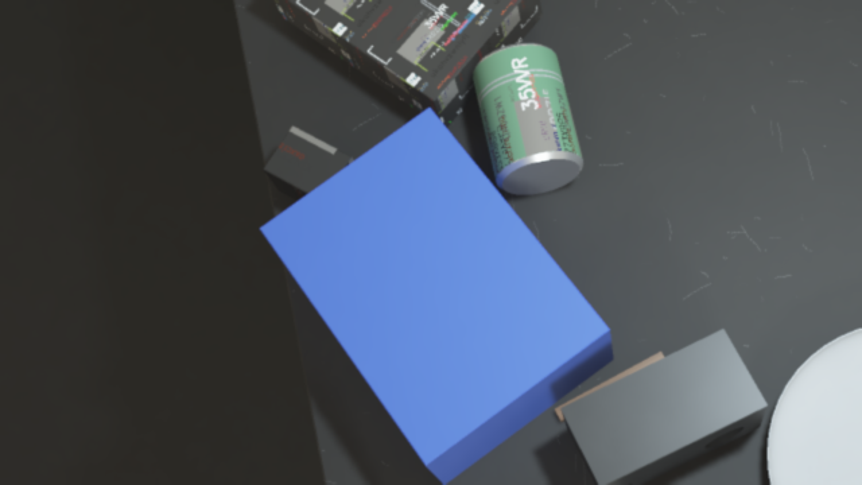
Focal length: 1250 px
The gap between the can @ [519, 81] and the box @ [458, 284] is 1.1 cm.
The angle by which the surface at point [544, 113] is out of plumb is 66 degrees.
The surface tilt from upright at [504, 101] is 65 degrees.
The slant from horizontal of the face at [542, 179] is 90 degrees.
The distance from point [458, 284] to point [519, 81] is 18.6 cm.
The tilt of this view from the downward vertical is 22 degrees.
